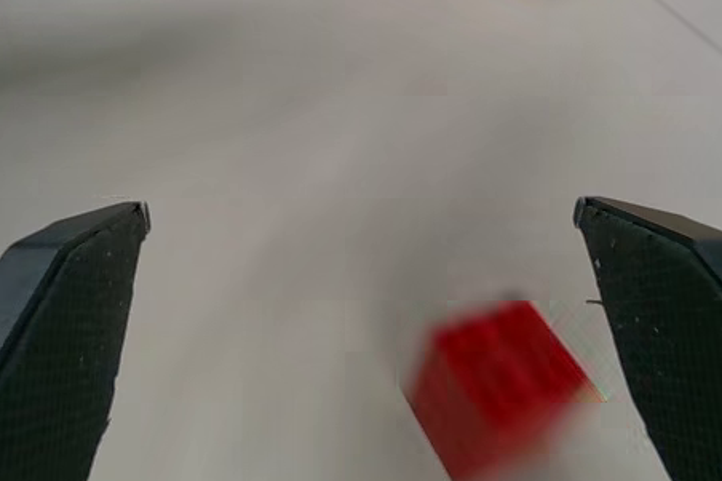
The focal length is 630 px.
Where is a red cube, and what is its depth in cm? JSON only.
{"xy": [495, 392], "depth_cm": 15.4}
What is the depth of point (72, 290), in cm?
7.3
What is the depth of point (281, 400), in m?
0.181
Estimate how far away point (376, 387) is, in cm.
18.8
